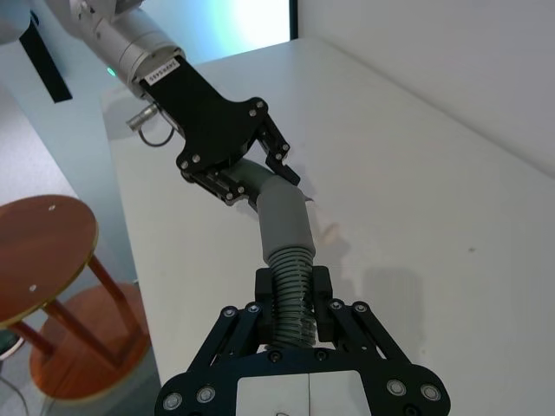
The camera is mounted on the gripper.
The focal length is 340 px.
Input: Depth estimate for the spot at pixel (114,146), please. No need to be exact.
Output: Somewhere near 57 cm.
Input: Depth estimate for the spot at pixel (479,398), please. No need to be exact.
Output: Somewhere near 27 cm.
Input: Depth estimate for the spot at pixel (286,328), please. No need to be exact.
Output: Somewhere near 15 cm.
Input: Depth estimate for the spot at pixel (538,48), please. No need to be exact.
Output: Somewhere near 41 cm.
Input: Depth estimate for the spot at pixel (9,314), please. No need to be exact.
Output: Somewhere near 70 cm.
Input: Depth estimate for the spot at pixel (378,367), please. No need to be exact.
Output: Somewhere near 11 cm.
